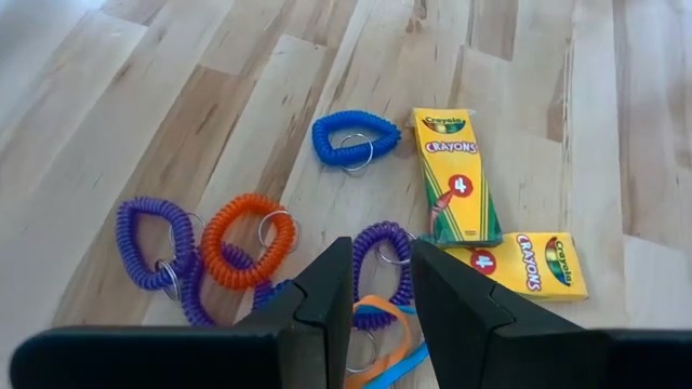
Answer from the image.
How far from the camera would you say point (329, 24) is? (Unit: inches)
10.6 in
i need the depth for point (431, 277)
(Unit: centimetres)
8.4 cm
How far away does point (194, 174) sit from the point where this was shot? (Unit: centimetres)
21.1 cm
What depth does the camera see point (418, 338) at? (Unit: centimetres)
19.1 cm
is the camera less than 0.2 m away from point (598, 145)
nope
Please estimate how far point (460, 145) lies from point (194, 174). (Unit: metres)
0.166 m
